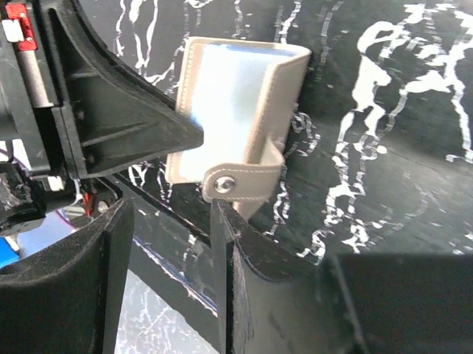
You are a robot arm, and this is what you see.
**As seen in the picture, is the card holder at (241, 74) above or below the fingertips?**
above

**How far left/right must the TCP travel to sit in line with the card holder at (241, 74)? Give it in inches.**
right: 1.6in

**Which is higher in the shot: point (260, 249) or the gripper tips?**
the gripper tips

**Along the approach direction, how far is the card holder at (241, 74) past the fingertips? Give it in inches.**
3.5in

